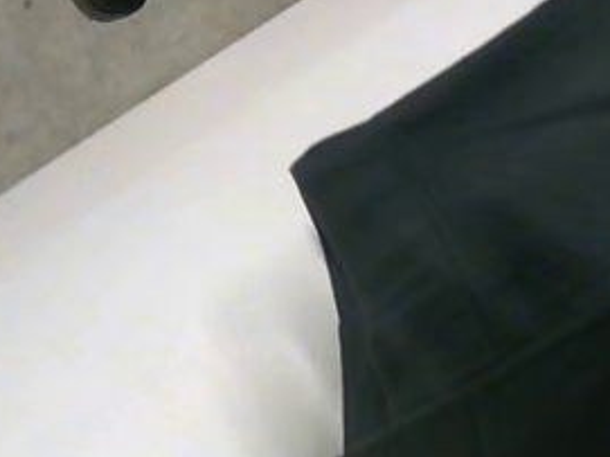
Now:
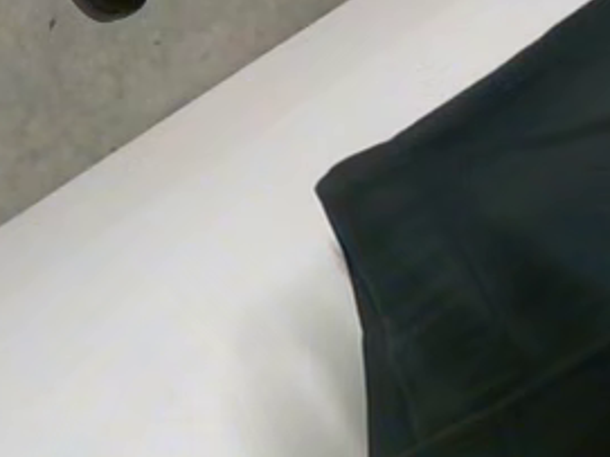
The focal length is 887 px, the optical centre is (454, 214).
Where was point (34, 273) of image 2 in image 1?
[11, 257]
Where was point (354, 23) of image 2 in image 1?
[335, 4]
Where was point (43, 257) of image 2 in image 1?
[20, 241]
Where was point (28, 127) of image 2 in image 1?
[4, 109]
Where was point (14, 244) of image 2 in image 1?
out of view
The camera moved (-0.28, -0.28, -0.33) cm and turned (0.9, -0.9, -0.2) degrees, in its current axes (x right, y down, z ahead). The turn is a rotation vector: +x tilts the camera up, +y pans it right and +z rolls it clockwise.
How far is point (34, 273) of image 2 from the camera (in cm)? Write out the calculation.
In image 1: (11, 257)
Lens distortion: small
Corrected for the turn = (11, 257) rotated by (-0.9, 0.9, 0.2) degrees = (28, 269)
Shift in x = 28 − 34 = -6 px, too small to triangulate
Depth ≈ 53.4 cm
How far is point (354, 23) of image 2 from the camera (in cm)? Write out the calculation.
In image 1: (335, 4)
Lens distortion: small
Corrected for the turn = (335, 4) rotated by (-0.9, 0.9, 0.2) degrees = (350, 19)
Shift in x = 350 − 354 = -4 px, too small to triangulate
Depth ≈ 64.6 cm
